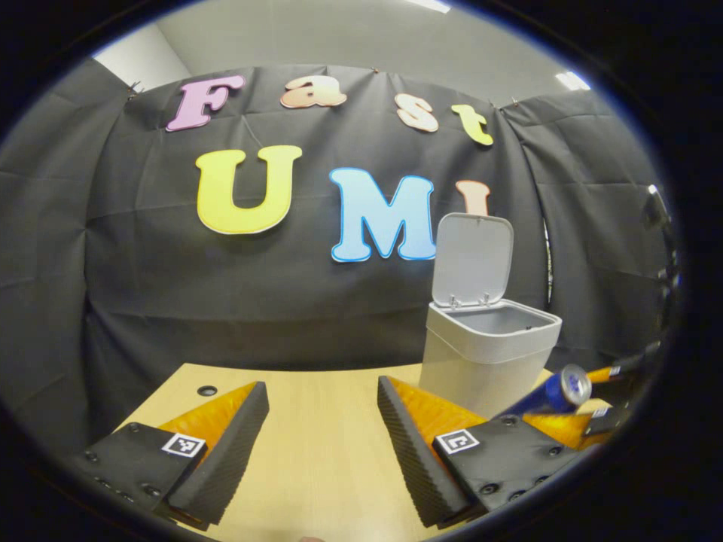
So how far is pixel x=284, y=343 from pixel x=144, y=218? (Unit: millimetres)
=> 716
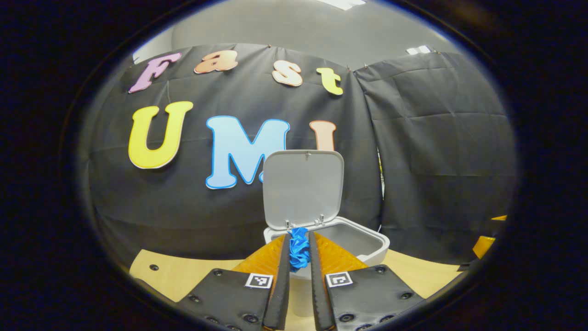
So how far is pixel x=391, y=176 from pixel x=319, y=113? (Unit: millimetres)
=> 550
